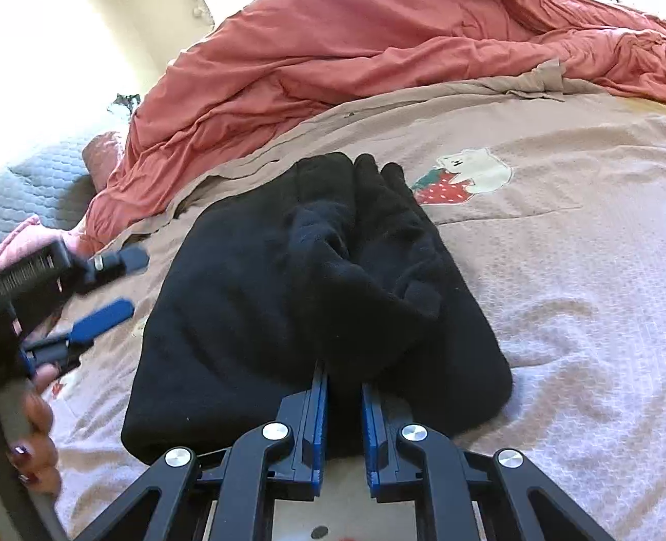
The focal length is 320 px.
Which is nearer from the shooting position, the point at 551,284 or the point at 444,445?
the point at 444,445

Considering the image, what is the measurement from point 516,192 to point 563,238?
64 millimetres

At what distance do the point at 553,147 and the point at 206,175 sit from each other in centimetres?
53.8

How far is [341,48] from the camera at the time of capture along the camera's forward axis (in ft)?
1.603

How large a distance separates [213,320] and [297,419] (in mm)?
90

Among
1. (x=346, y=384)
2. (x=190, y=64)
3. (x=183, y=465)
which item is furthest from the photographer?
(x=190, y=64)

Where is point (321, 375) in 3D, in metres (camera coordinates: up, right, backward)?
(-0.037, -0.004, -0.106)

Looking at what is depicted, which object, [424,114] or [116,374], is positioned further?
[424,114]

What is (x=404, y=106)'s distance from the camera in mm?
431

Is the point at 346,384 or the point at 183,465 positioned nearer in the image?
the point at 183,465

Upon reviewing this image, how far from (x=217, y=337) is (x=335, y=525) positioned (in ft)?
0.340

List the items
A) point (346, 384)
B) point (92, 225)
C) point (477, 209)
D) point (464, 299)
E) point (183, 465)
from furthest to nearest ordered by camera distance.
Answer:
1. point (92, 225)
2. point (477, 209)
3. point (464, 299)
4. point (346, 384)
5. point (183, 465)

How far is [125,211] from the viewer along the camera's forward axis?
1.940 feet

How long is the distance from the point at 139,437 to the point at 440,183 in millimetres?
285

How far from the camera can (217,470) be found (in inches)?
2.50

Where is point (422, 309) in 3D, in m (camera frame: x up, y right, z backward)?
(-0.013, 0.031, -0.106)

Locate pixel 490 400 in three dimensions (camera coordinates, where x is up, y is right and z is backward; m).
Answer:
(-0.048, 0.059, -0.101)

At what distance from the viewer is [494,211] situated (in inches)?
8.04

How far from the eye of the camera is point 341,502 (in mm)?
106

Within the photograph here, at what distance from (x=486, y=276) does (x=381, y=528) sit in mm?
141

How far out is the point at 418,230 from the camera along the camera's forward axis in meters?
0.153

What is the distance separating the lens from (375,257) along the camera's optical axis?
14.9cm

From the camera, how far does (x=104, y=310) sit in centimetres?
19.0
